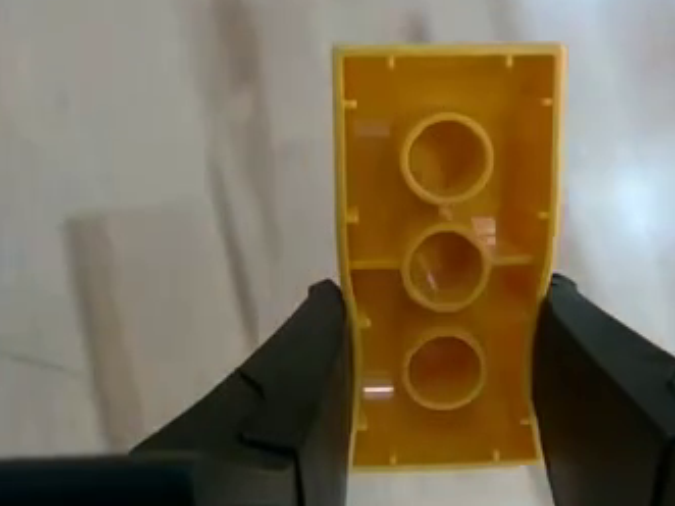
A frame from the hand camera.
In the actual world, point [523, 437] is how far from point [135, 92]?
About 15.1 centimetres, straight-line.
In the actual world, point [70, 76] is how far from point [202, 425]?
About 15.6 centimetres, straight-line.
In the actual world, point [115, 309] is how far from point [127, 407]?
About 2.7 centimetres, straight-line.
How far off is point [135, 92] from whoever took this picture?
I'd say 19.8 centimetres.
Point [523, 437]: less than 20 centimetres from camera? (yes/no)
Yes
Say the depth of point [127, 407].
Approximately 19.0 centimetres.
